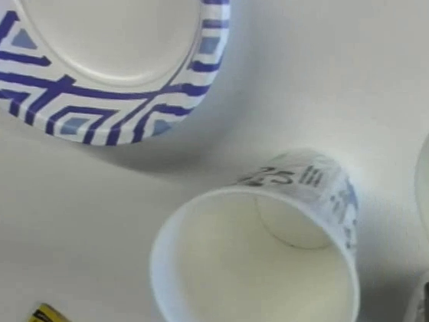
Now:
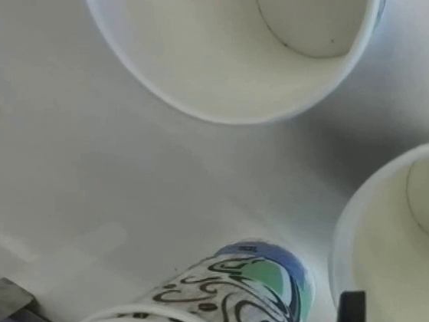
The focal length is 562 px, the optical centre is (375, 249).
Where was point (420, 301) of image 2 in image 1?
out of view
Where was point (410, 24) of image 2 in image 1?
[379, 206]
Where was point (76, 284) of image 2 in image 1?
out of view
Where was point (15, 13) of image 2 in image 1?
[87, 269]
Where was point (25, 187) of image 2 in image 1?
out of view
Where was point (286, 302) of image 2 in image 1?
out of view
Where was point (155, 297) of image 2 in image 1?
out of view
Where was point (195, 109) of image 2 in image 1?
out of view
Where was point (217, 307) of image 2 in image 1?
out of view
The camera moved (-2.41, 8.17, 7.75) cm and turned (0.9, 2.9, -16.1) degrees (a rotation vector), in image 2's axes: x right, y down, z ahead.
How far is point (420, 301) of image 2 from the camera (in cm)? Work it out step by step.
Same point in image 1: out of view, so can't triangulate
Estimated depth ≈ 22.9 cm
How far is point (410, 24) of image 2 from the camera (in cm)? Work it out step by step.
Same point in image 1: (379, 206)
Lens distortion: small
Without the rotation = (379, 206) rotated by (-0.9, -2.9, 16.1) degrees = (361, 214)
Disparity in y = 214 − 24 = 190 px
Pixels from centre = 214 − 249 = -35 px
Depth = (focal length × move down − pixels from centre × move ahead) ÷ disparity = (562 × 8.17 − (-35) × 7.75) ÷ 190 = (4591.54 − (-271.25)) ÷ 190 = 4862.79 ÷ 190 = 25.6 cm
